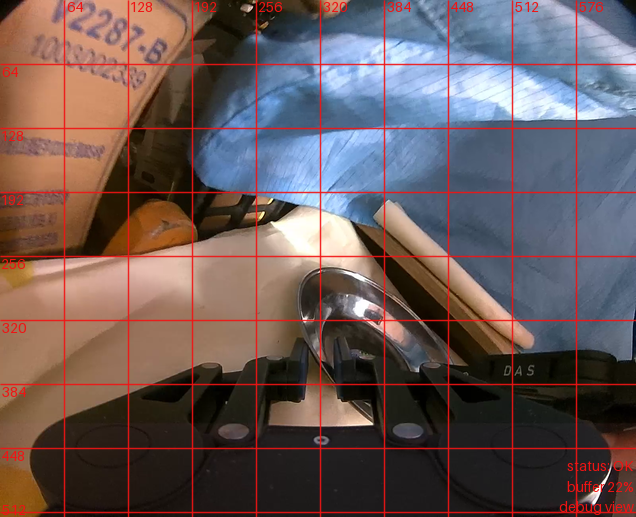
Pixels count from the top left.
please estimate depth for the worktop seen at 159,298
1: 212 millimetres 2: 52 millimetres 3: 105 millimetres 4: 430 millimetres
3
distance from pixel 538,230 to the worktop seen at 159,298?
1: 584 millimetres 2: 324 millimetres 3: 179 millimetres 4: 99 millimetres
2
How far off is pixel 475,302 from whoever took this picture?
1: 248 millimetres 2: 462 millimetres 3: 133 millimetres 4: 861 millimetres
1
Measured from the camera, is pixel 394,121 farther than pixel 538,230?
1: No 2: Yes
1
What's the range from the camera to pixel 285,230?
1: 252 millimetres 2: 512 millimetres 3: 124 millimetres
1
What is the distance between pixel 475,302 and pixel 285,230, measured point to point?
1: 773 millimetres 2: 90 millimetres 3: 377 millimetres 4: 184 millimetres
4
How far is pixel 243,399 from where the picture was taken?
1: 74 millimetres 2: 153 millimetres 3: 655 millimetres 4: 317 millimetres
1
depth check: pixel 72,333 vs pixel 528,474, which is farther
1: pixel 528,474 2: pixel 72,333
2
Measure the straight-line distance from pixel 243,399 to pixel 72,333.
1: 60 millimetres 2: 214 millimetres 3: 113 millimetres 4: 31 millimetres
1
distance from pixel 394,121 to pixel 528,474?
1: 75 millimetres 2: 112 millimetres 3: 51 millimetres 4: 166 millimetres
4
